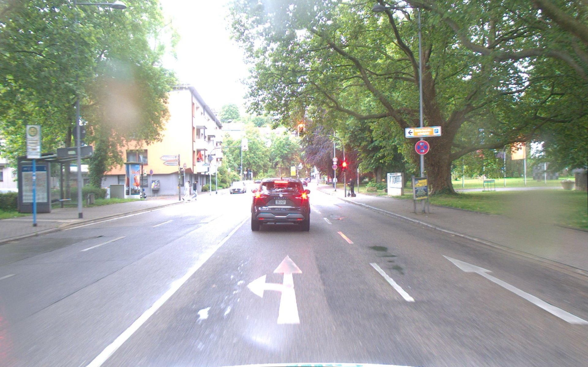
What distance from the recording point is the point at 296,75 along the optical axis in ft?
118

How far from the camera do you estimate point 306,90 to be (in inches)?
1442

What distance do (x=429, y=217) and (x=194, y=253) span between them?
11.4m

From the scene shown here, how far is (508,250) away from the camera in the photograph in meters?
11.1

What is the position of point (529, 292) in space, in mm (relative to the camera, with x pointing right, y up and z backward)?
(3256, -1503, -6974)

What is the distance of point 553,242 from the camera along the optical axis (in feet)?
37.6

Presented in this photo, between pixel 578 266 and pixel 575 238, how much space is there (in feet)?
12.4

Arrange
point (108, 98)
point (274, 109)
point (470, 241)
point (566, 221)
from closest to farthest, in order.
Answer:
point (470, 241)
point (566, 221)
point (108, 98)
point (274, 109)

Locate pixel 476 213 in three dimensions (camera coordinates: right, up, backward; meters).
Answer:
(7.22, -1.28, -20.12)

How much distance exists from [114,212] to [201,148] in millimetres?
37334

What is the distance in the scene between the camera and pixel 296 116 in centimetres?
3860

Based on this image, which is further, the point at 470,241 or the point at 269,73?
the point at 269,73

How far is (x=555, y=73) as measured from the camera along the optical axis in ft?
84.5

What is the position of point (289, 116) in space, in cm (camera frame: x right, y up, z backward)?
(-69, 478, -3848)

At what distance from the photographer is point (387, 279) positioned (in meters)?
7.94

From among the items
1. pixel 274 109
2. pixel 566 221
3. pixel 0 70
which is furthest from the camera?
pixel 274 109

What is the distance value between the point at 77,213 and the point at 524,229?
2023cm

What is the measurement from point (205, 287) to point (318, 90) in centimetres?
2847

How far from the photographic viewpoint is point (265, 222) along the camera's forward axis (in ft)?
48.5

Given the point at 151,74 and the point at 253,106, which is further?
the point at 253,106

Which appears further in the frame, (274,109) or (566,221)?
(274,109)

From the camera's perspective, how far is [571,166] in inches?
1404

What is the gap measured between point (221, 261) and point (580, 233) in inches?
367
